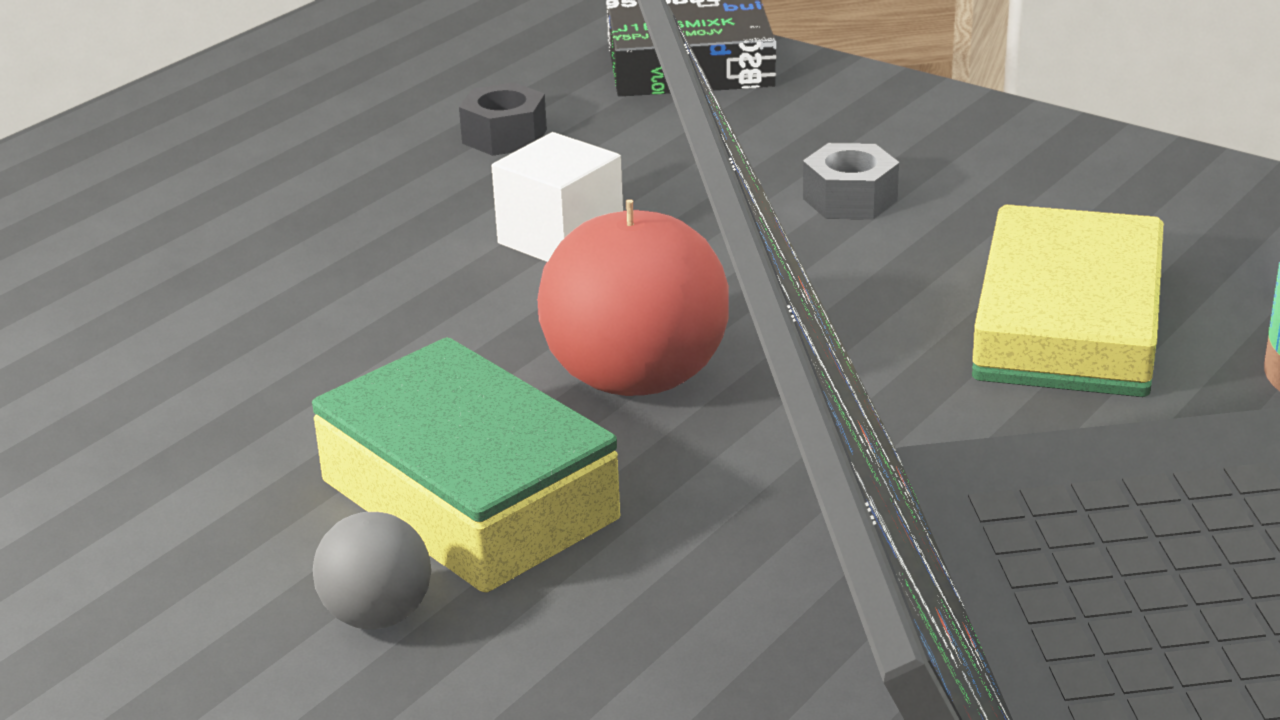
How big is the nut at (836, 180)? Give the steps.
Actual size ≈ 4.3 cm
Opposite edges: (803, 180), (897, 182)
Size in the image = √((897 − 803)² + (182 − 180)²) = 94 px
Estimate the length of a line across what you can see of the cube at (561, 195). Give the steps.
Actual size ≈ 5.7 cm
Opposite edges: (495, 201), (621, 191)
Size in the image = √((621 − 495)² + (201 − 191)²) = 126 px
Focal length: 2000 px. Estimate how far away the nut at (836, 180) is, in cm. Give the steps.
Distance from the camera = focal length × actual size ÷ size in the image = 2000 × 4.3 ÷ 94 = 91.5 cm
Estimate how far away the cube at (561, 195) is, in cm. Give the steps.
Distance from the camera = focal length × actual size ÷ size in the image = 2000 × 5.7 ÷ 126 = 90.5 cm
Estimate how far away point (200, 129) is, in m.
1.034
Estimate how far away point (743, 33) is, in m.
1.049
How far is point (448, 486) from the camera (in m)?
0.688
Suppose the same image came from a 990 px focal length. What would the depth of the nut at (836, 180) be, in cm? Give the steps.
Distance from the camera = focal length × actual size ÷ size in the image = 990 × 4.3 ÷ 94 = 45.3 cm
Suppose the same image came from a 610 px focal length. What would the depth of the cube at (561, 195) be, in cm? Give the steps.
Distance from the camera = focal length × actual size ÷ size in the image = 610 × 5.7 ÷ 126 = 27.6 cm
